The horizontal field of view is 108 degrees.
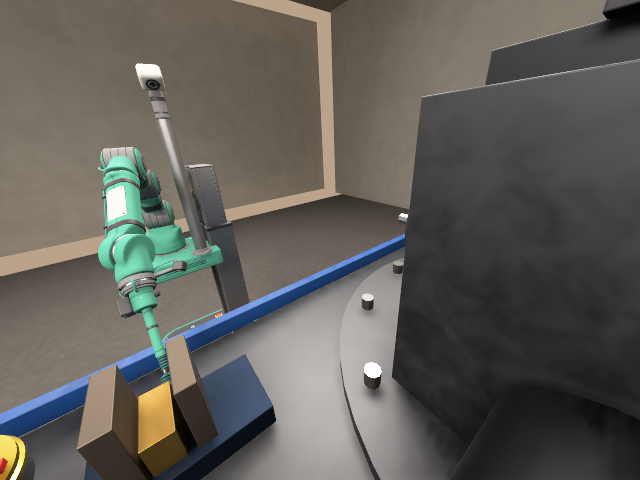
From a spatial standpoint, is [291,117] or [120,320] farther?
[291,117]

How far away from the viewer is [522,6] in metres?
2.545

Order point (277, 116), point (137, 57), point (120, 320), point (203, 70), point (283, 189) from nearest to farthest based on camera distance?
point (120, 320) < point (137, 57) < point (203, 70) < point (277, 116) < point (283, 189)

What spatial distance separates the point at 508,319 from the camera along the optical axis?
0.927 ft

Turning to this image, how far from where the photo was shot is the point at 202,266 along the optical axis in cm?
110.0

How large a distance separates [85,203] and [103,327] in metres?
2.967

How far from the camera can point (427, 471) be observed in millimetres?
361

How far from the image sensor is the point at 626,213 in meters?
0.189

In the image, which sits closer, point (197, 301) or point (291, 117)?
point (197, 301)

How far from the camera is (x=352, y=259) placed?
0.941 meters

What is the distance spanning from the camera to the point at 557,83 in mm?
199

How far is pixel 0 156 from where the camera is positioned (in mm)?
3125

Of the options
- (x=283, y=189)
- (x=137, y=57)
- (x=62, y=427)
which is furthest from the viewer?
(x=283, y=189)

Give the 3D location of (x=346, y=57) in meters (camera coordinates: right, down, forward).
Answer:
(0.517, -3.558, 4.554)

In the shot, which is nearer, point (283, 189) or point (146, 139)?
point (146, 139)

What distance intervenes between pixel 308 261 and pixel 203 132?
11.463 feet

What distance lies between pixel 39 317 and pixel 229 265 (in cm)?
229.2

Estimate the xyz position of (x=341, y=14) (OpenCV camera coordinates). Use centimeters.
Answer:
(40.2, -421.9, 437.0)

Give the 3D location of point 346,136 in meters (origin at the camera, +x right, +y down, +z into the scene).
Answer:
(0.583, -2.278, 5.142)

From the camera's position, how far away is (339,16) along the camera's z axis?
4.417 meters

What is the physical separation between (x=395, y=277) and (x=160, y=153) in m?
4.809

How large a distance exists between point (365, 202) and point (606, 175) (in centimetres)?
491.6

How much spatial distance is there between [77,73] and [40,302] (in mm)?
3204
